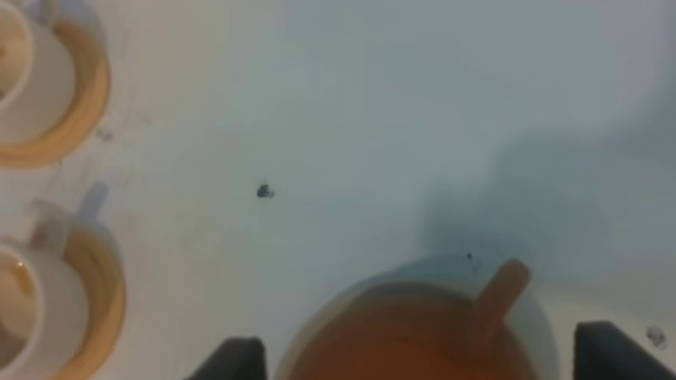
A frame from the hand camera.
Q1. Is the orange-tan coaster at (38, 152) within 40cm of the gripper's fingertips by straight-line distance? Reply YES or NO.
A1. YES

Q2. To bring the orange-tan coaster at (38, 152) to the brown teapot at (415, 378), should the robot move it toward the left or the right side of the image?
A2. right

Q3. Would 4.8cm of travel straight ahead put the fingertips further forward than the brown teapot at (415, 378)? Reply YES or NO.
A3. NO

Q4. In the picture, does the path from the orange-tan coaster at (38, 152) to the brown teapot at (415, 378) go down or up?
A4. down

